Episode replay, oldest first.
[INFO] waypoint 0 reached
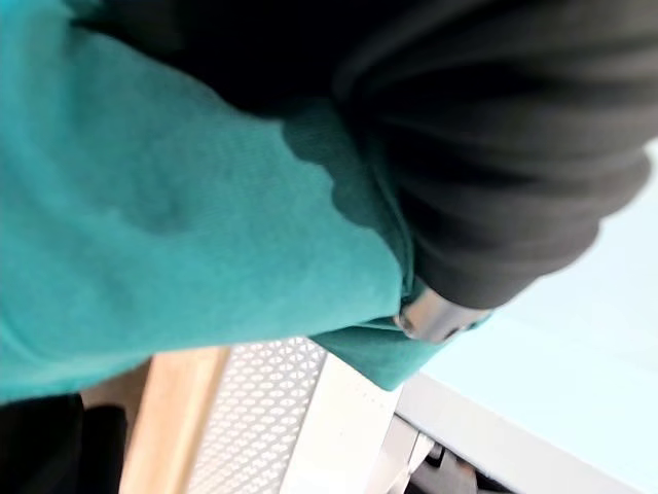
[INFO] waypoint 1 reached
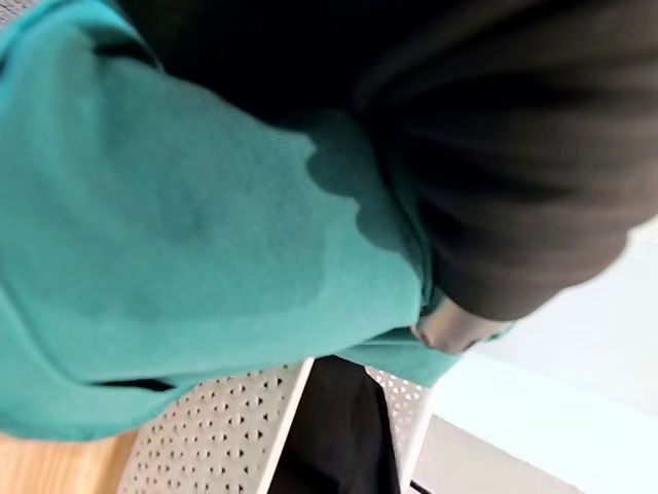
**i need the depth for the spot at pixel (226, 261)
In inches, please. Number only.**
2.5

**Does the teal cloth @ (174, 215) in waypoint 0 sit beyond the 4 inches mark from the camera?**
nope

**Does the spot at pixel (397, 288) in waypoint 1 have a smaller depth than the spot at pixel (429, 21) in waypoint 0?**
nope

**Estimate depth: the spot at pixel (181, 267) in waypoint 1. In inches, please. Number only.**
2.4

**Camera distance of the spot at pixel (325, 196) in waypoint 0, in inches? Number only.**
2.8

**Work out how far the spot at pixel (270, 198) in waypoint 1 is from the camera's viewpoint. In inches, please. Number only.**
2.7

